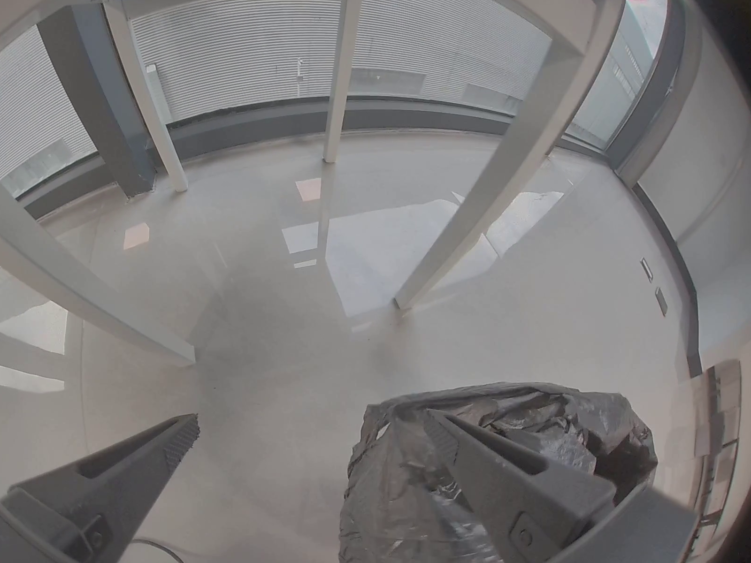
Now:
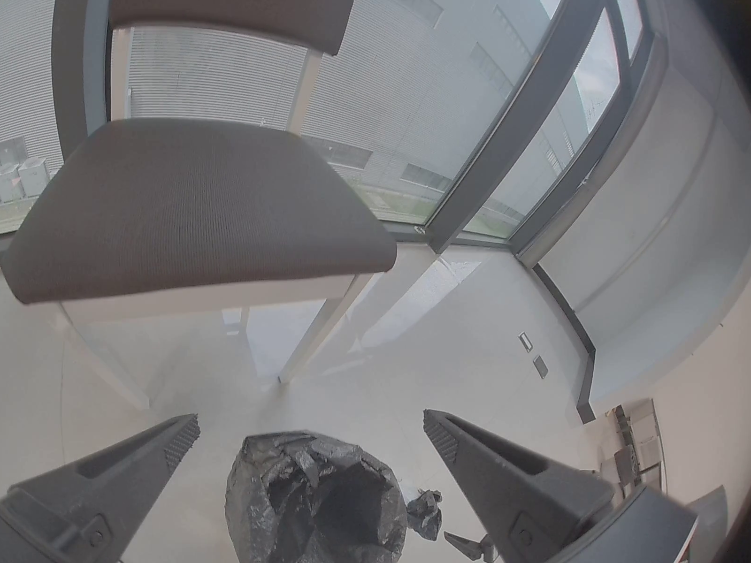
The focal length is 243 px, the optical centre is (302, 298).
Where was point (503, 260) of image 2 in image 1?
[604, 174]
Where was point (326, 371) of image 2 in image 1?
[458, 291]
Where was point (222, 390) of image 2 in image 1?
[305, 328]
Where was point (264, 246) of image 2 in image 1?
out of view
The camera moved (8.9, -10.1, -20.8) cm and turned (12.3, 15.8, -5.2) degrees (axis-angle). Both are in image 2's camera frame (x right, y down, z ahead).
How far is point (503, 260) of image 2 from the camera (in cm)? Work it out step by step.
Match in image 1: (604, 174)
Lens distortion: too large to triangulate
Depth ≈ 169.8 cm
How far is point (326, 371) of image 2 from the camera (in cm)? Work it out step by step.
Match in image 1: (458, 291)
Lens distortion: too large to triangulate
Depth ≈ 63.8 cm
